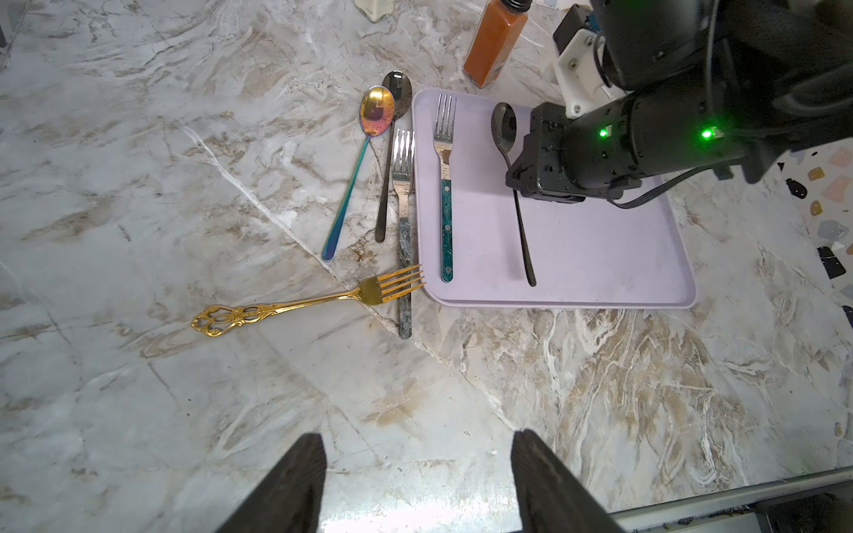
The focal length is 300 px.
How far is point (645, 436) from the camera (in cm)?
32.6
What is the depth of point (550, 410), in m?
0.31
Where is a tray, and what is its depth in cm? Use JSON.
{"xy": [608, 256], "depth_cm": 38.5}
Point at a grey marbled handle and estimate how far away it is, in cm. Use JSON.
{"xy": [404, 252], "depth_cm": 31.0}
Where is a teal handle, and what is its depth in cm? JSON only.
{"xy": [330, 247], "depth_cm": 29.8}
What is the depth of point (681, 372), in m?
0.36
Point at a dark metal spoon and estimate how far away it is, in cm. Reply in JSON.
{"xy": [504, 126], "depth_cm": 35.4}
